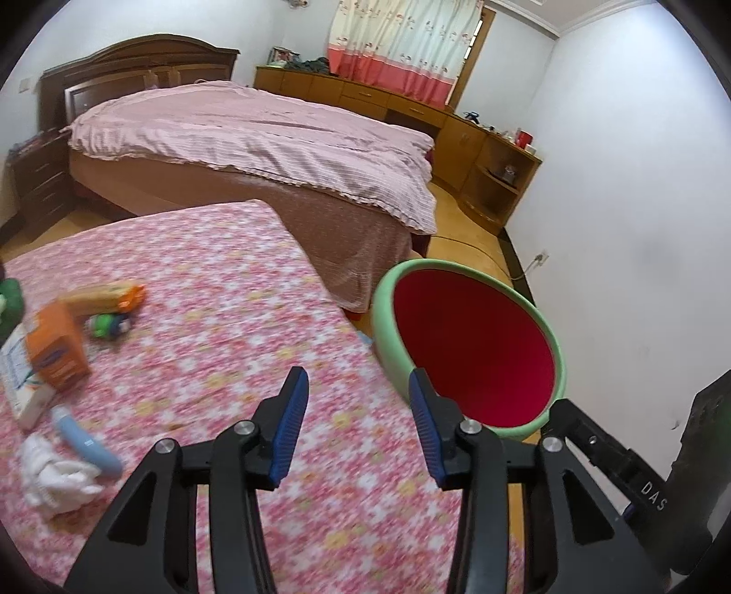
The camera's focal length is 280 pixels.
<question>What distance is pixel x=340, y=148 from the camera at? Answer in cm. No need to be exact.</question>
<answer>about 85 centimeters</answer>
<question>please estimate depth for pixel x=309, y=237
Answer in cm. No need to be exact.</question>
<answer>about 77 centimeters</answer>
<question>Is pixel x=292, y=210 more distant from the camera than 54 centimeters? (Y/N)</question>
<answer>Y</answer>
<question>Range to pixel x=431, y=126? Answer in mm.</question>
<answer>about 2460 millimeters</answer>
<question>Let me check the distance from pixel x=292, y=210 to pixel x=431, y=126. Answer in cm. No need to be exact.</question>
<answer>about 251 centimeters</answer>
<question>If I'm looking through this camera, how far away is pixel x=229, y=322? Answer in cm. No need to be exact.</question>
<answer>about 22 centimeters</answer>
